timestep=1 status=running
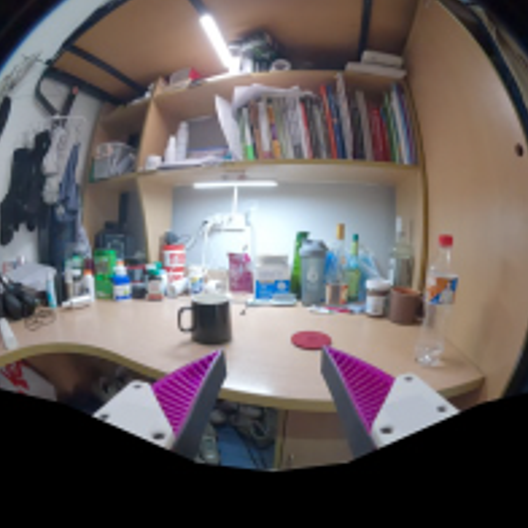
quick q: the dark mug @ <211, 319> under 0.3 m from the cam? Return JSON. {"result": false}
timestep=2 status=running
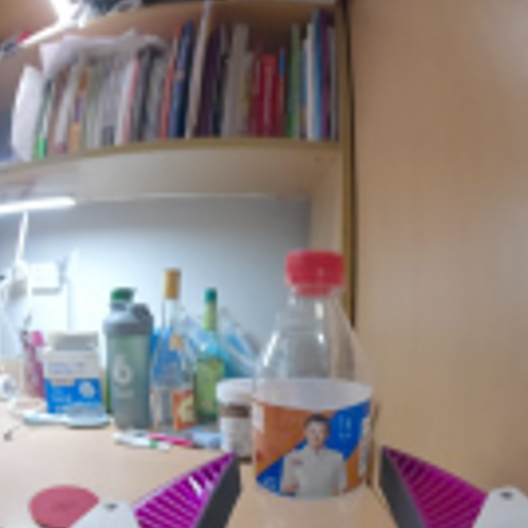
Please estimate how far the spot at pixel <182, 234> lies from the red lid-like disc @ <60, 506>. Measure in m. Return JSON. {"result_m": 0.701}
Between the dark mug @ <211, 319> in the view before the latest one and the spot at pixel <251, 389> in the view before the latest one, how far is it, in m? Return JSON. {"result_m": 0.189}
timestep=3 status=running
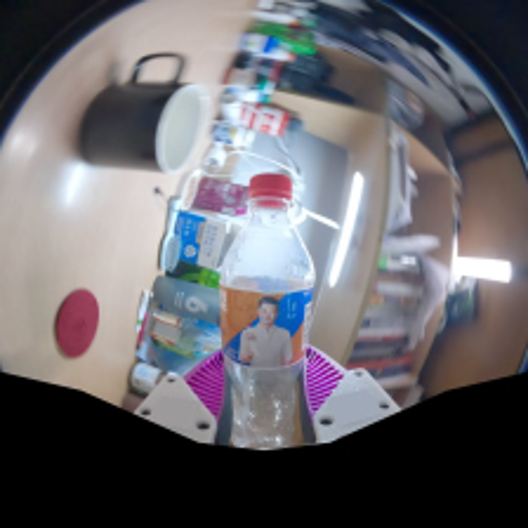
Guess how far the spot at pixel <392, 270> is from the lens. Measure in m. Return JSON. {"result_m": 0.482}
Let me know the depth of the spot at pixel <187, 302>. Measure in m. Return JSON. {"result_m": 0.448}
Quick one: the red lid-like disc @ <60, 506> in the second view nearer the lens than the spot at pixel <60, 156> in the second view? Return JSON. {"result": true}
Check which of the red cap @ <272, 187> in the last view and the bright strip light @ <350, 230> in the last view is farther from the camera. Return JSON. {"result": "bright strip light"}
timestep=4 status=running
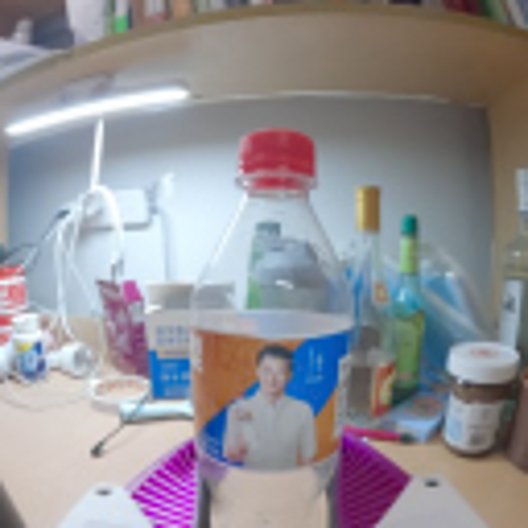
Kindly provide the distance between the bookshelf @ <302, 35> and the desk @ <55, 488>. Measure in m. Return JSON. {"result_m": 0.547}
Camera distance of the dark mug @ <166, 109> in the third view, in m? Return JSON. {"result_m": 0.099}
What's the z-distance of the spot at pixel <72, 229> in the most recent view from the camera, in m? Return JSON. {"result_m": 0.744}
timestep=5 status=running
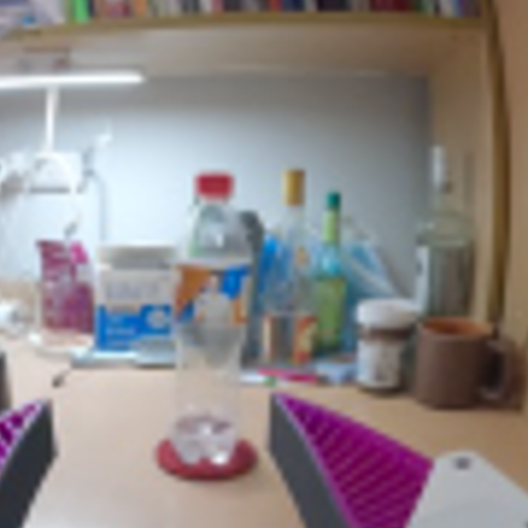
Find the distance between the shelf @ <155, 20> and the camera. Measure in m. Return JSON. {"result_m": 0.597}
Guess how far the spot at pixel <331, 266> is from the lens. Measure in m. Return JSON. {"result_m": 0.770}
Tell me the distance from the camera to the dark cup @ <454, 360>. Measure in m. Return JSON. {"result_m": 0.573}
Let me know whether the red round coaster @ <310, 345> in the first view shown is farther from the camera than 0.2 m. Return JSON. {"result": true}
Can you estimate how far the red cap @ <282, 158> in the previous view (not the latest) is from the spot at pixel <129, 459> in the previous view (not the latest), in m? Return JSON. {"result_m": 0.358}
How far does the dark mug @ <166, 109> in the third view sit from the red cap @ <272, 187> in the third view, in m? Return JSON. {"result_m": 0.099}
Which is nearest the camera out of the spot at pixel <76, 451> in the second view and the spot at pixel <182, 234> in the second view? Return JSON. {"result": "spot at pixel <76, 451> in the second view"}
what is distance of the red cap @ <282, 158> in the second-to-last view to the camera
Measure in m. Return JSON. {"result_m": 0.104}
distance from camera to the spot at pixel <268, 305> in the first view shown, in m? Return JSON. {"result_m": 0.804}
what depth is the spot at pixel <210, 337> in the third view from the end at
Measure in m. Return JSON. {"result_m": 0.481}
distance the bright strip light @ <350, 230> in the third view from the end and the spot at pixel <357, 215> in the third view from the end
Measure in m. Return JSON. {"result_m": 0.046}
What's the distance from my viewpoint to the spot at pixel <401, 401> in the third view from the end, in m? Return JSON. {"result_m": 0.467}
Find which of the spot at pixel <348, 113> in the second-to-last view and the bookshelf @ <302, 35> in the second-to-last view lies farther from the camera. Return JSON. {"result": "spot at pixel <348, 113> in the second-to-last view"}
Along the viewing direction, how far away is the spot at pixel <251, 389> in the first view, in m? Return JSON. {"result_m": 0.337}
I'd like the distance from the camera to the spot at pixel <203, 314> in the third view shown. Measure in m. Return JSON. {"result_m": 0.456}
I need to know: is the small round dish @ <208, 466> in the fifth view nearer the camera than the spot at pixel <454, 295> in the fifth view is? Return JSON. {"result": true}
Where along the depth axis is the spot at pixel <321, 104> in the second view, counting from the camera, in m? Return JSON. {"result_m": 0.534}
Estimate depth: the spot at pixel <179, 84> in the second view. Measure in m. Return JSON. {"result_m": 0.541}
